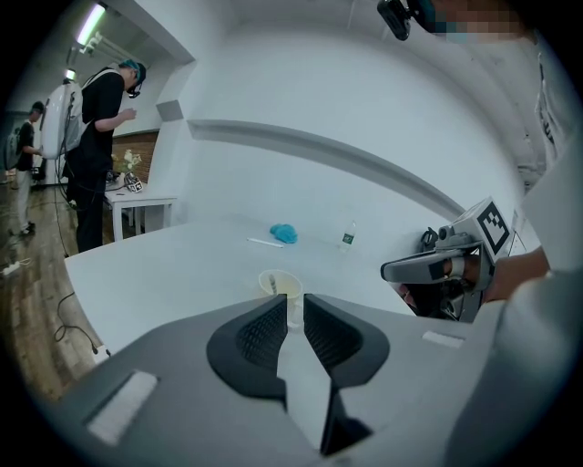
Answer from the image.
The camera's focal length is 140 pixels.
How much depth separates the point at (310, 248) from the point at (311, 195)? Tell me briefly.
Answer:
Around 330 mm deeper.
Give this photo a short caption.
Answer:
Gripper view over a white table
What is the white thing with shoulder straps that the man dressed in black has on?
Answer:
It is a backpack.
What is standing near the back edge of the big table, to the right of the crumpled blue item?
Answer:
It is a clear bottle with a green label.
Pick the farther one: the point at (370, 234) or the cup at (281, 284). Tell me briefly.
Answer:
Probably the point at (370, 234).
